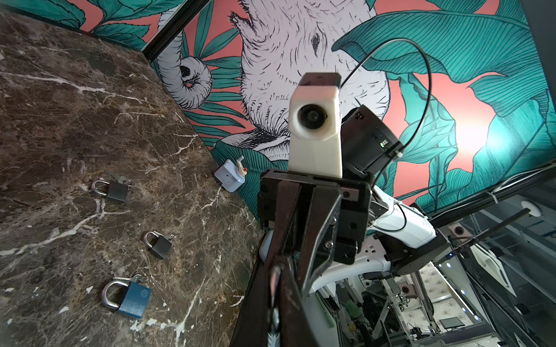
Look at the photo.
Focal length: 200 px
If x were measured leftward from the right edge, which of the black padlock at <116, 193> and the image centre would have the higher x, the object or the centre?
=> the object
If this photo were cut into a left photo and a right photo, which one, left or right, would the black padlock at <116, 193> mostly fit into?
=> left
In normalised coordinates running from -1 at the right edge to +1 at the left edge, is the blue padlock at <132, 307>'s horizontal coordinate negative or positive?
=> positive
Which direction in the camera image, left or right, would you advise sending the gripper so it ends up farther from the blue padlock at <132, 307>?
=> right
